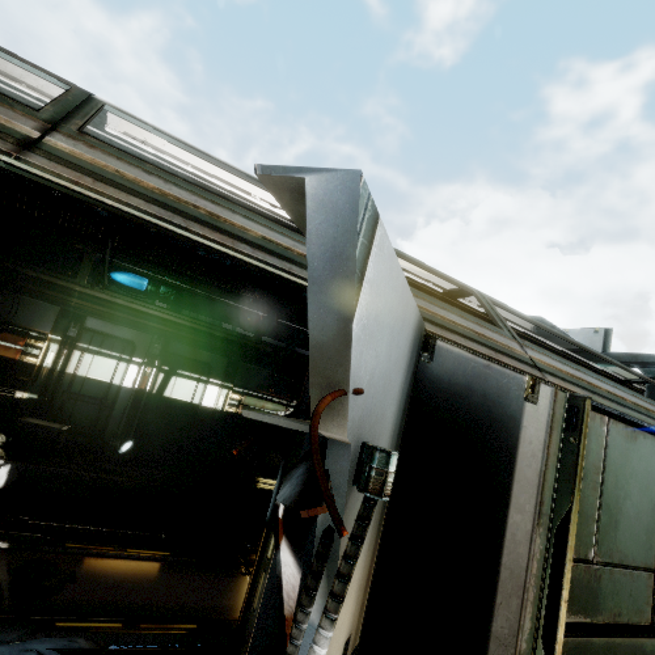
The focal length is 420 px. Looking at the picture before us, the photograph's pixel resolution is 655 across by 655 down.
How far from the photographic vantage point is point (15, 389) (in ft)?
26.6

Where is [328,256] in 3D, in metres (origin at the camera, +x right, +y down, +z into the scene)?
(0.00, -0.20, 1.12)

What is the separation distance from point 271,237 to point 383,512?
159 cm

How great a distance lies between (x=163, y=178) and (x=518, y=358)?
9.30ft

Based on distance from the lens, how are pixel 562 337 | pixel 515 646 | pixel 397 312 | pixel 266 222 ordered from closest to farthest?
1. pixel 397 312
2. pixel 266 222
3. pixel 515 646
4. pixel 562 337

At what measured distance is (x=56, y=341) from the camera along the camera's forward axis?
8454 millimetres

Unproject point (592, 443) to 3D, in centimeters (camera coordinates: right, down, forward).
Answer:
(182, 79, 302)

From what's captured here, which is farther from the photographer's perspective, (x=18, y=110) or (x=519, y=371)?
(x=519, y=371)

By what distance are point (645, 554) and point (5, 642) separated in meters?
5.14

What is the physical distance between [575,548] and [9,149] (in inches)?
151

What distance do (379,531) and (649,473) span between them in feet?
8.34

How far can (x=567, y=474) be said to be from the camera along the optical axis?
9.91 feet

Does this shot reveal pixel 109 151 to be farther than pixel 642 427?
No

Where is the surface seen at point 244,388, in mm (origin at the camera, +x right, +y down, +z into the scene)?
(-2135, 1512, 10666)

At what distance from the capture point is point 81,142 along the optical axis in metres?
2.03

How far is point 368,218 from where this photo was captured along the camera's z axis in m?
1.13

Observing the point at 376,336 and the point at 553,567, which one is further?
the point at 553,567

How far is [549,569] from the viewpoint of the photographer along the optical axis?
2948 mm

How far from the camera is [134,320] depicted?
27.3 ft

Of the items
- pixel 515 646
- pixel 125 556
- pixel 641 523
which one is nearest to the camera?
pixel 515 646

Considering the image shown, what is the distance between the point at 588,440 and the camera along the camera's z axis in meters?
3.00

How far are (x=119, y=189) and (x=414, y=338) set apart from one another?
1589 millimetres

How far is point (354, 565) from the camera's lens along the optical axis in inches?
51.8
